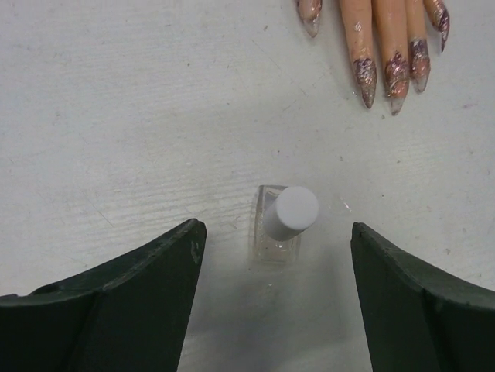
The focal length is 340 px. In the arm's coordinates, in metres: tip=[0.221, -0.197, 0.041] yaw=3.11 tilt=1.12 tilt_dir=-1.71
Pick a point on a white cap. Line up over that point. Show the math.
White cap: at (292, 212)
Spot straight below the gripper: (275, 228)
Gap right in the picture ≈ -0.001 m
Gap up in the picture ≈ 0.000 m
Picture right, in the arm's axes = (cos(yaw), sin(yaw)) = (cos(3.11), sin(3.11)) = (-1.000, 0.032)
Picture up, in the arm's axes = (-sin(yaw), cos(yaw)) = (-0.032, -1.000)
Move = gap right · picture right + gap up · picture up = -0.001 · (-1.000, 0.032) + 0.000 · (-0.032, -1.000) = (0.001, 0.000) m
New position = tip + move = (0.221, -0.197) + (0.001, 0.000) = (0.222, -0.197) m
Distance to move = √(0.001² + 0.000²) = 0.001 m
Lined up before moving (within 0.02 m)? 0.001 < 0.02, so yes
